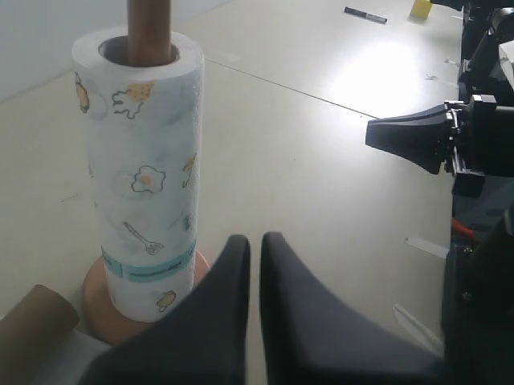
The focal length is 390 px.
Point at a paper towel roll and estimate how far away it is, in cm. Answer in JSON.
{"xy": [141, 112], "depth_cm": 23.3}
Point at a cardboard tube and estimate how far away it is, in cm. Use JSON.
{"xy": [38, 324], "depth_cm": 32.4}
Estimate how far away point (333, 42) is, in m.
1.05
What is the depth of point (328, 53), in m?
0.99
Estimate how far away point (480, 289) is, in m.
0.43
